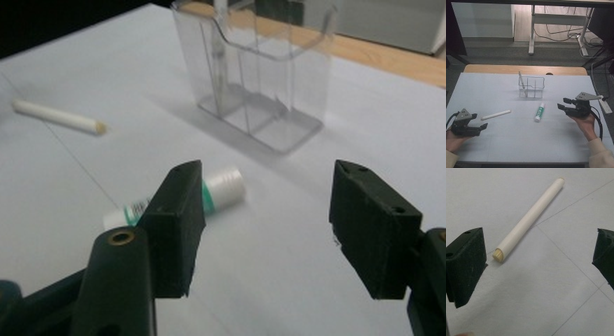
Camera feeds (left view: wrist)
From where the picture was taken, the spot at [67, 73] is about 16.9 inches away.
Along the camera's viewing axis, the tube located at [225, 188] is 8.3 inches out.
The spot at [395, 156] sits 9.2 inches from the camera.
